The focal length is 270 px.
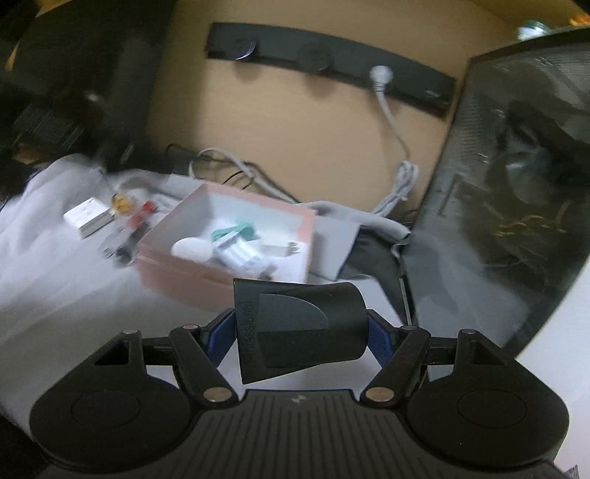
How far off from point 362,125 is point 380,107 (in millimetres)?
50

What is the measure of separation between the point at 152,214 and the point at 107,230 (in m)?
0.090

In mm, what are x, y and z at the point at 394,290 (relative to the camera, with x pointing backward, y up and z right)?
(-407, -61, 147)

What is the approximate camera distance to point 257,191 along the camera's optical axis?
56.1 centimetres

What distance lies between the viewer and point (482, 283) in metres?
0.232

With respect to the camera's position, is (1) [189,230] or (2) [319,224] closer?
(1) [189,230]

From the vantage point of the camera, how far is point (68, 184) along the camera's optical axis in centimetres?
37.1

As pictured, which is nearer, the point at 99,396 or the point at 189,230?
the point at 99,396

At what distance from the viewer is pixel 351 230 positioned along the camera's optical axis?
1.611 ft

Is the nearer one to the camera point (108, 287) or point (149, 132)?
point (108, 287)

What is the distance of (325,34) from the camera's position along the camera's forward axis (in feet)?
1.268

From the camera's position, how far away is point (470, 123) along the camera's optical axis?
31.5 centimetres

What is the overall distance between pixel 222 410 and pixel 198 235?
15.35 inches

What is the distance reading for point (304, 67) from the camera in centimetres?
40.6

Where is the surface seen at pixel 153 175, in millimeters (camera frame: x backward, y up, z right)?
(-443, 137, -265)

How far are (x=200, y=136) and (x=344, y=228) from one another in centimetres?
36.2

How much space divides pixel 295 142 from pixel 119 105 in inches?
14.07

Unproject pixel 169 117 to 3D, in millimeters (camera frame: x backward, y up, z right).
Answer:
(-519, 299, -289)

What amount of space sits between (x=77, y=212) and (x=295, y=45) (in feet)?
1.571

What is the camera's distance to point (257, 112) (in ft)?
1.611

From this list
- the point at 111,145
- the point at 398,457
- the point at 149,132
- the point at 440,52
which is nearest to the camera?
the point at 398,457

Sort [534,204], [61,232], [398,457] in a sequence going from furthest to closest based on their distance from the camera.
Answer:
[61,232]
[534,204]
[398,457]

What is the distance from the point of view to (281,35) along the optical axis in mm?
398
